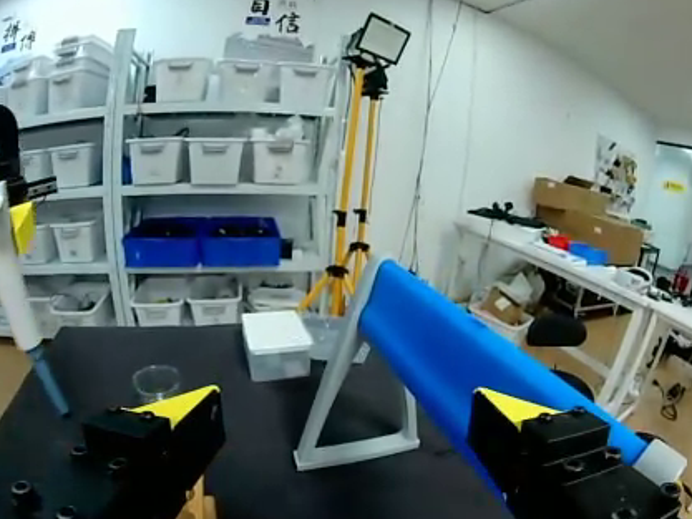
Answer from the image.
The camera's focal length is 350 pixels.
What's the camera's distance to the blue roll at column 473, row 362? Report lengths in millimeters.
The camera is 186 millimeters from the blue roll at column 473, row 362.

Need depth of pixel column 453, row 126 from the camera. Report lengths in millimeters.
That's 2553 millimeters.

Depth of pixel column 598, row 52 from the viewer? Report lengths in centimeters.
233.6 centimeters, roughly.

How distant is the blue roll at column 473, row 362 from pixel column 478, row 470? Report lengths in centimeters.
Straight line: 6.3 centimeters.

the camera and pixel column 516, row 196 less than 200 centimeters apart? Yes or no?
no

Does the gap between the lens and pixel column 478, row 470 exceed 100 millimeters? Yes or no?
yes

